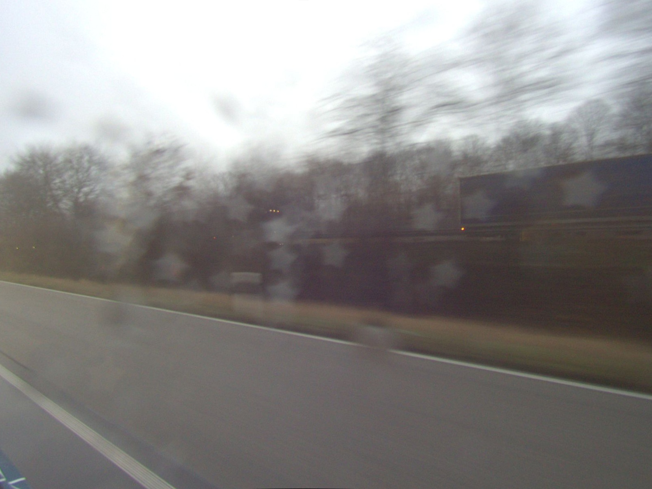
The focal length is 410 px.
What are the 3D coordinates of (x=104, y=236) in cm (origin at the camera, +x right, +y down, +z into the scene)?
(-1274, -45, 2279)

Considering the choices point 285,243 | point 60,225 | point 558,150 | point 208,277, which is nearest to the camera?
point 558,150

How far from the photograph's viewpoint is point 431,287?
11047mm

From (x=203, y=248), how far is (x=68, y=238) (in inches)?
574

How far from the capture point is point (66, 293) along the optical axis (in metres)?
14.3

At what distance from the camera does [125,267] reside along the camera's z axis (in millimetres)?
20206

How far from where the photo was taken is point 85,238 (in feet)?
82.4

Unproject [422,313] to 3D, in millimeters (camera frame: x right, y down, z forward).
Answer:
(2489, 1736, 10653)

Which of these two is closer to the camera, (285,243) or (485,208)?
(485,208)

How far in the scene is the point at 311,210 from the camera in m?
15.1

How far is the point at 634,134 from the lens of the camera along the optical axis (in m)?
9.82

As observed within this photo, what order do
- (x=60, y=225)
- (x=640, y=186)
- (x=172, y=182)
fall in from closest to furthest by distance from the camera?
(x=640, y=186), (x=172, y=182), (x=60, y=225)

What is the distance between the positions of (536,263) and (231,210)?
10336mm

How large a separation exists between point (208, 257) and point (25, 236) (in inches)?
1050

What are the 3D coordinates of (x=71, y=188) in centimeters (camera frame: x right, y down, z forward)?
(-2356, -505, 3661)

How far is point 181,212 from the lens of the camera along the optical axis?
19041 millimetres

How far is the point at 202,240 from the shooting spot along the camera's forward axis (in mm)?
15850

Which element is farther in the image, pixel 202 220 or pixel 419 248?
pixel 202 220

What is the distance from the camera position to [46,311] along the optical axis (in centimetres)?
980

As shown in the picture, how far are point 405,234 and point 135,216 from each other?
18.5 meters

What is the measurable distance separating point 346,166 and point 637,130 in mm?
9207

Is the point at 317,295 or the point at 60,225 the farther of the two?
the point at 60,225

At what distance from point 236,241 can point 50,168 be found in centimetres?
3181
